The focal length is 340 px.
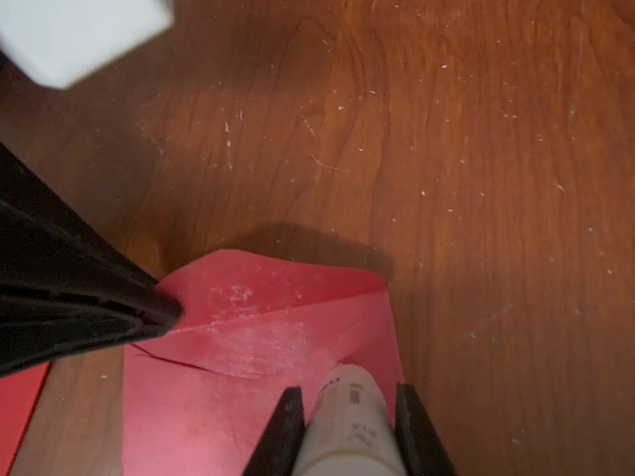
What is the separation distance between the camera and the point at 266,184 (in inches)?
6.32

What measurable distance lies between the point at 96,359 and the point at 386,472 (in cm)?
13.6

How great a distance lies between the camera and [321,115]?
0.165 metres

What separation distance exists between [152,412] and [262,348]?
4.5cm

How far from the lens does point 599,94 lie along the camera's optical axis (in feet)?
0.490

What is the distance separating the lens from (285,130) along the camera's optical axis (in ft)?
0.543

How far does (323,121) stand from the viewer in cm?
16.4

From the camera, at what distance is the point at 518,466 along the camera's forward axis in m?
0.126

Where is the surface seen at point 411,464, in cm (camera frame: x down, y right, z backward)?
(3.7, 1.7, -6.2)

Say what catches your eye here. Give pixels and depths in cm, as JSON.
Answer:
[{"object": "glue stick", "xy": [349, 437], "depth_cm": 6.6}, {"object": "envelope", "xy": [198, 421], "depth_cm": 13.6}, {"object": "worktop", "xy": [569, 177], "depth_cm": 14.4}]

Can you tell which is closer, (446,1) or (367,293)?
(367,293)

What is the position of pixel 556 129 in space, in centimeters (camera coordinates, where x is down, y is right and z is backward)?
(-4.8, 11.4, -14.9)

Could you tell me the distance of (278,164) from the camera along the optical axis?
0.531ft

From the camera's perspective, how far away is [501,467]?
127mm

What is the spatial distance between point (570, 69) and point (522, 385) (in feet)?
0.464

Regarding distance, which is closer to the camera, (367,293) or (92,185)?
(367,293)

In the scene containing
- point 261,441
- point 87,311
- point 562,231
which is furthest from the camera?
point 562,231

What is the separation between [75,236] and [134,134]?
0.078 m
